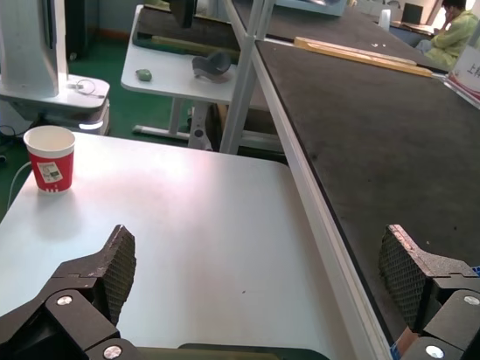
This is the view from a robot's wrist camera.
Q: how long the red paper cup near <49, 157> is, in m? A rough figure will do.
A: It comes to about 0.12m.
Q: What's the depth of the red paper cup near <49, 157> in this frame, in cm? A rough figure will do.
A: Its depth is about 66cm.
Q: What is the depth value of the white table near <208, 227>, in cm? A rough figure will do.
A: 74cm from the camera.
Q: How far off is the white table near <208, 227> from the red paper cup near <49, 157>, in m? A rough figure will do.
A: Close to 0.31m.
